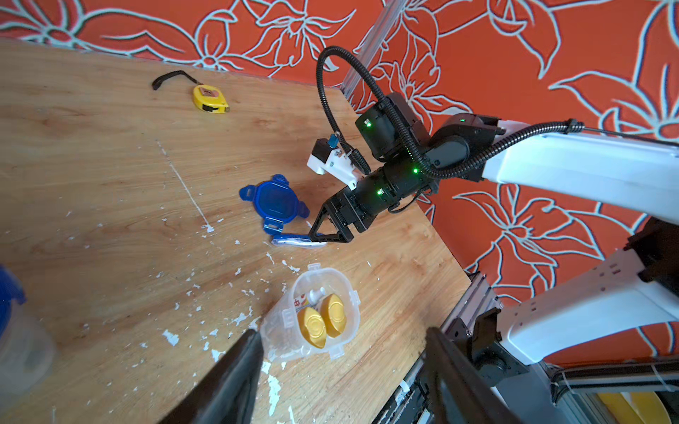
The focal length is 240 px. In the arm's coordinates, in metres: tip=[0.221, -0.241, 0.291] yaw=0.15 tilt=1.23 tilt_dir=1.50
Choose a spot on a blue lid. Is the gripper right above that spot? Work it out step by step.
Blue lid: at (272, 196)
Going straight down, the gripper lands at: (221, 393)
Offset right in the image ≈ 0.003 m
Offset up in the image ≈ 0.280 m
Image right, in the arm's axes = (cos(yaw), sin(yaw)) = (cos(0.15), sin(0.15)) = (0.989, 0.149)
Image up, in the arm's axes = (-sin(yaw), cos(yaw)) = (-0.149, 0.989)
Move = offset right × image right + offset up × image up = 0.003 × (0.989, 0.149) + 0.280 × (-0.149, 0.989) = (-0.039, 0.277) m
New position = tip + move = (0.221, -0.241) + (-0.039, 0.277) = (0.182, 0.036) m
Distance to move = √((-0.039)² + 0.277²) = 0.280 m
Lined up (within 0.02 m)? 0.280 ≥ 0.02, so no
